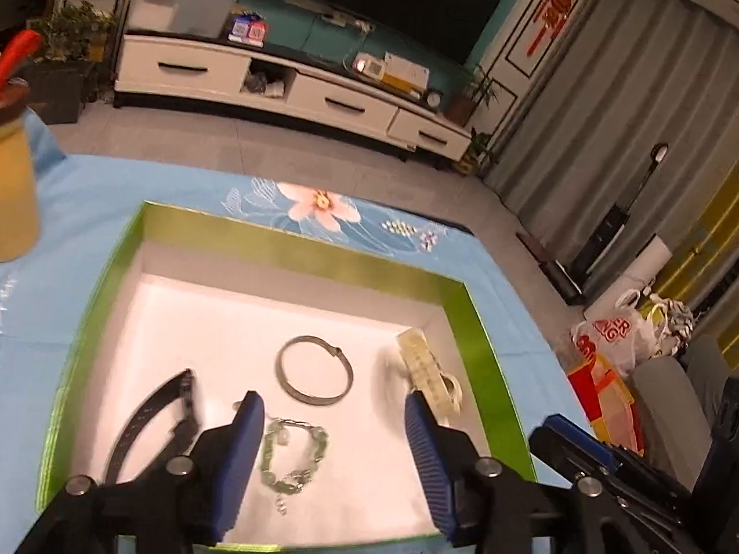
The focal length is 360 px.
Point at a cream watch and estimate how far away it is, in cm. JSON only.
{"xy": [428, 369], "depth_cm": 27.1}
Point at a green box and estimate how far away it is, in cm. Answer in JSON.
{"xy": [478, 322], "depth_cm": 27.9}
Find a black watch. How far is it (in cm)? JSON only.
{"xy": [153, 421], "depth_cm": 19.3}
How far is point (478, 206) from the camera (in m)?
2.118
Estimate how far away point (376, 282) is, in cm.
29.6
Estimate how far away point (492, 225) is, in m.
1.995
